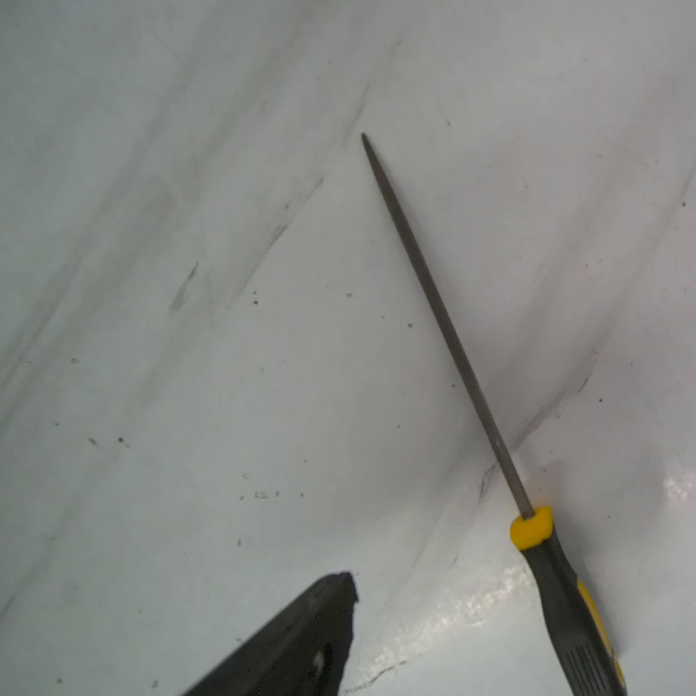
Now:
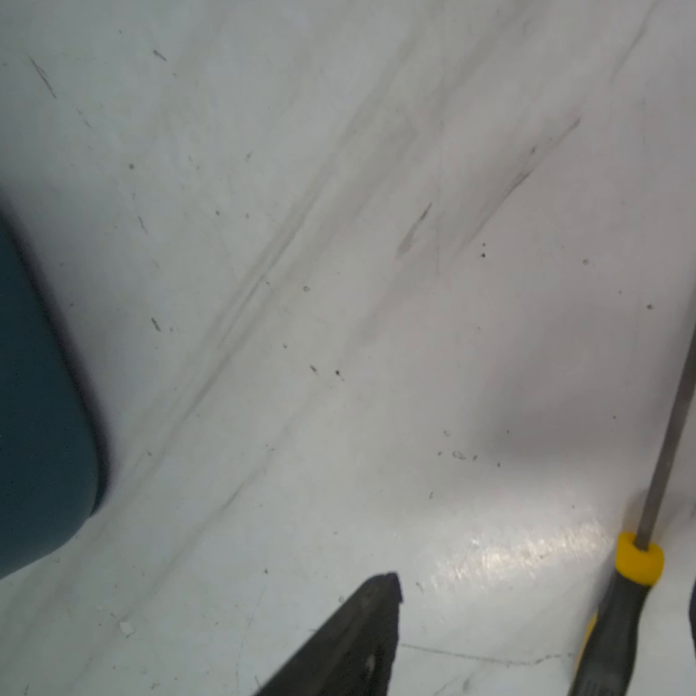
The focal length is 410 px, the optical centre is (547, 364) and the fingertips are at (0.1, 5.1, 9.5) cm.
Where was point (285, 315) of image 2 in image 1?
[52, 391]
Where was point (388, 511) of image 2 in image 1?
[197, 572]
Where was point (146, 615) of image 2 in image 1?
out of view
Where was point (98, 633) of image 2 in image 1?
out of view
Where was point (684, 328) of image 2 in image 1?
[441, 338]
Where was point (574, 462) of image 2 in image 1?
[374, 475]
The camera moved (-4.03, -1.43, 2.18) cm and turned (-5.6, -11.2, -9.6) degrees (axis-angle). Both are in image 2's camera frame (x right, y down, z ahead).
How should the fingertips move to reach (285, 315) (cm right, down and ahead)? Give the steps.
Match in image 1: (52, 391)
Lens distortion: small
Corrected for the turn = (52, 391) rotated by (5.6, 11.2, 9.6) degrees = (215, 287)
Parallax in x = 215 − 285 = -70 px
Pixels from centre = 215 − 547 = -332 px
Depth = (focal length × move right − pixels from centre × move ahead) ÷ parallax = (410 × (-4.03) − (-332) × 2.18) ÷ (-70) = (-1652.3 − (-723.76)) ÷ (-70) = -928.54 ÷ (-70) = 13.3 cm
Right of the camera = (x − centre x) × depth ÷ focal length = (285 − 547) × 13.3 ÷ 410 = -8.5 cm
Down from the camera = (y − centre y) × depth ÷ focal length = (315 − 364) × 13.3 ÷ 410 = -1.6 cm
From the fingertips = (right, down, depth) − fingertips = (-8.5, -1.6, 13.3) − (0.1, 5.1, 9.5) = (-8.6, -6.7, 3.8) cm
Between the fingers? no
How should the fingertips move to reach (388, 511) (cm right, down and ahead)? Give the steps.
Match in image 1: (197, 572)
Lens distortion: small
Corrected for the turn = (197, 572) rotated by (5.6, 11.2, 9.6) degrees = (305, 456)
Parallax in x = 305 − 388 = -83 px
Pixels from centre = 305 − 547 = -242 px
Depth = (focal length × move right − pixels from centre × move ahead) ÷ parallax = (410 × (-4.03) − (-242) × 2.18) ÷ (-83) = (-1652.3 − (-527.56)) ÷ (-83) = -1124.74 ÷ (-83) = 13.6 cm
Right of the camera ≈ -5.2 cm
Down from the camera ≈ 4.5 cm
From the fingertips = (right, down, depth) − fingertips = (-5.2, 4.5, 13.6) − (0.1, 5.1, 9.5) = (-5.3, -0.6, 4.1) cm
Between the fingers? no
